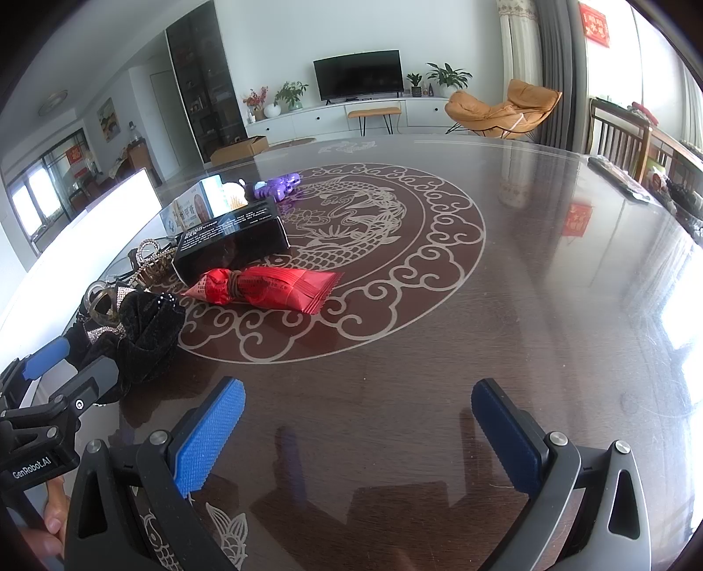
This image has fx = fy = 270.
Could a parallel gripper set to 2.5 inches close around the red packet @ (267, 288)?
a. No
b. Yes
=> b. Yes
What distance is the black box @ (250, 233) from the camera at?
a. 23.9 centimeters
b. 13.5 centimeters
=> a. 23.9 centimeters
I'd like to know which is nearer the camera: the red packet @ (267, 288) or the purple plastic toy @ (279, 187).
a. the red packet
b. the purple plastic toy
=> a. the red packet
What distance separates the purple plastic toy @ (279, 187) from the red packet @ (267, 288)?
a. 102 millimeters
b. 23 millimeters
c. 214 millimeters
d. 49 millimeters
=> c. 214 millimeters
